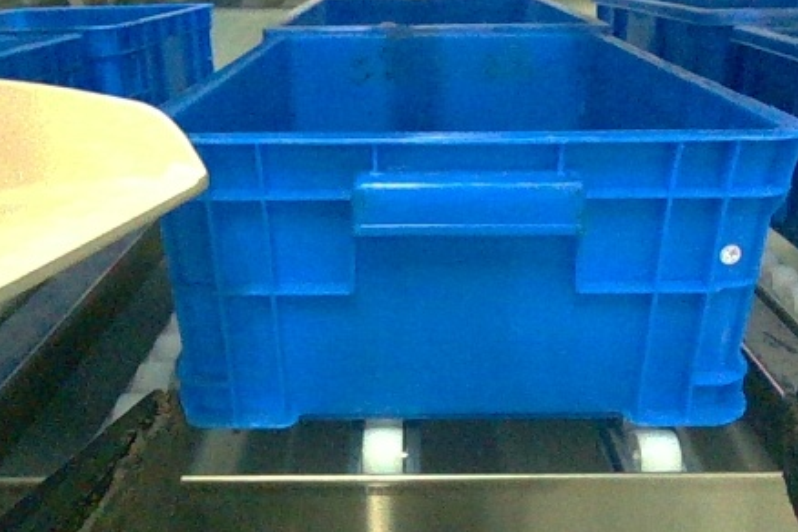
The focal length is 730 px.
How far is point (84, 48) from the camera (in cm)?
77.0
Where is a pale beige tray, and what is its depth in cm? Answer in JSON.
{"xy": [19, 177], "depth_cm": 30.8}
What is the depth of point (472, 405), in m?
0.391
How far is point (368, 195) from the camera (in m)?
0.322
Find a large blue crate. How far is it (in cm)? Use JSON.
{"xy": [439, 226], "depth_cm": 32.5}
